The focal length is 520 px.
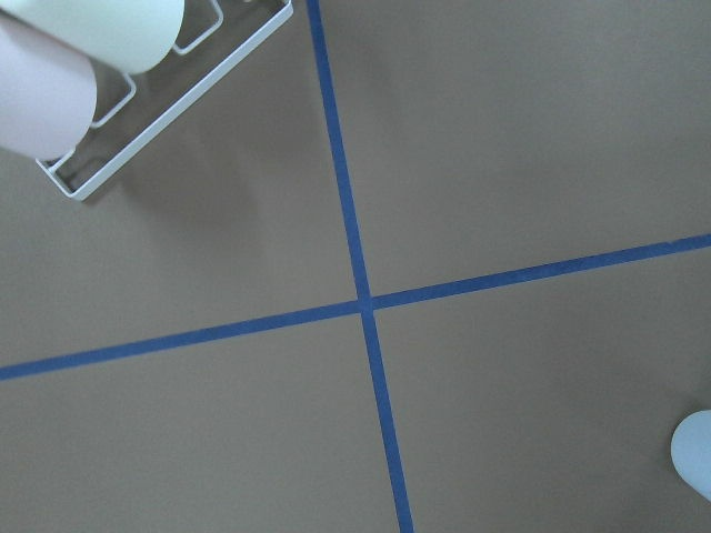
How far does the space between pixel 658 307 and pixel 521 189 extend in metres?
0.13

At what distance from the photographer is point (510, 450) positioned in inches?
14.87

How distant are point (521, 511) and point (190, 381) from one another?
0.26 m

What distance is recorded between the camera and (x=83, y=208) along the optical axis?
0.40m

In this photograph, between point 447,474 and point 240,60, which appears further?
point 240,60

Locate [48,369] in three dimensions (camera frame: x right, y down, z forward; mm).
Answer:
(-234, 76, 392)

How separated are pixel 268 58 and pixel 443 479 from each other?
0.35 meters

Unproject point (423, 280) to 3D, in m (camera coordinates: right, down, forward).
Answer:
(0.051, 0.008, 0.391)

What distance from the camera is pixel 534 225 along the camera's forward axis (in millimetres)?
393

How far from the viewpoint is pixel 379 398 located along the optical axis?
38.4 cm

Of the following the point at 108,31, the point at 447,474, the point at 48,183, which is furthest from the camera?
the point at 48,183

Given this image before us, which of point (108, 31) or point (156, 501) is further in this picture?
point (156, 501)

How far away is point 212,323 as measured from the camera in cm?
39.2

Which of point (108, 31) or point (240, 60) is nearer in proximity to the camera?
point (108, 31)

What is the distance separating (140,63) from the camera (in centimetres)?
32.1

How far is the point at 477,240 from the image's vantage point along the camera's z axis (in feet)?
1.29

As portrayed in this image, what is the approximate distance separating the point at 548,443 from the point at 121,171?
0.38 metres

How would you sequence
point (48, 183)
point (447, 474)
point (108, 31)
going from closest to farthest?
point (108, 31)
point (447, 474)
point (48, 183)

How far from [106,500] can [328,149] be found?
1.026 feet

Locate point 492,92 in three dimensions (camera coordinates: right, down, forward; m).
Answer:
(0.107, -0.138, 0.404)

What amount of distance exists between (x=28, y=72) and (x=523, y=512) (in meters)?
0.42

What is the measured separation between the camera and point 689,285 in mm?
386

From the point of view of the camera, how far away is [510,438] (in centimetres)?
37.9
